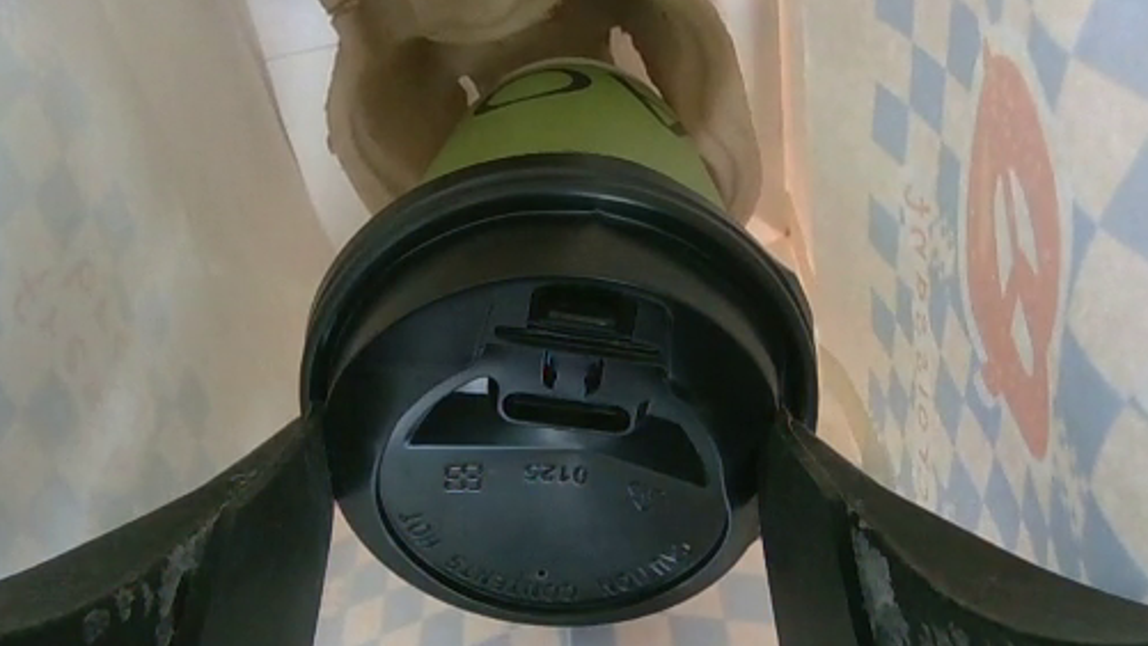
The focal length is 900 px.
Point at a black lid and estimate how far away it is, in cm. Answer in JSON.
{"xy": [557, 356], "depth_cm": 12.6}
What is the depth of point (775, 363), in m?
0.137
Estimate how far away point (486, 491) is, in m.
0.135
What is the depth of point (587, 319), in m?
0.126
